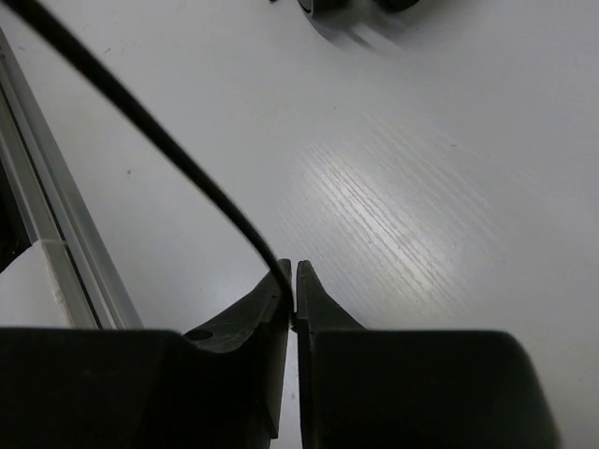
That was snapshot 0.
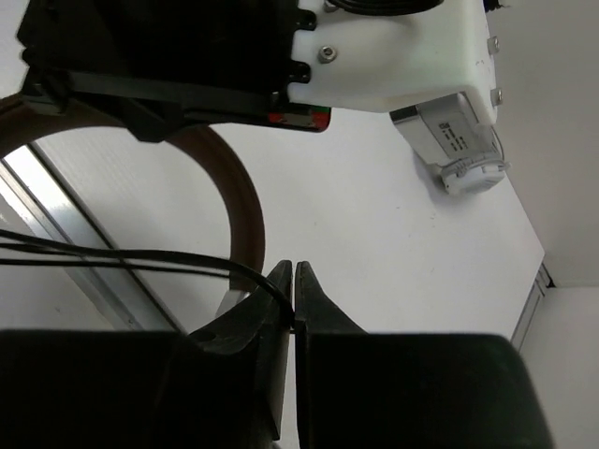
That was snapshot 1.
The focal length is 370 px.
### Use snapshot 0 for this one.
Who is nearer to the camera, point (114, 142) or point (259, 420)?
I'd say point (259, 420).

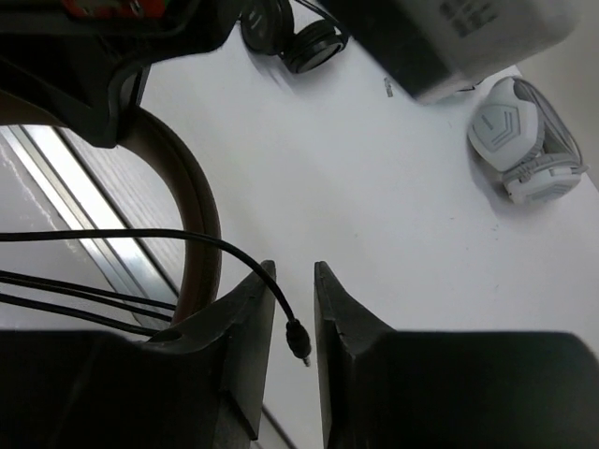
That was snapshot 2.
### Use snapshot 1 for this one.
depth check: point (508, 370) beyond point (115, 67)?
nope

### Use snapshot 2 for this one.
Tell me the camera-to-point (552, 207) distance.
Somewhere near 610 mm.

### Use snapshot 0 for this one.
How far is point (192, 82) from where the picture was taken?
283 mm.

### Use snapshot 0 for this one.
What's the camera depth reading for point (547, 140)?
Close to 183 mm.

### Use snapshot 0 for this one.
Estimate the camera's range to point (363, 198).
Its depth is about 208 mm.

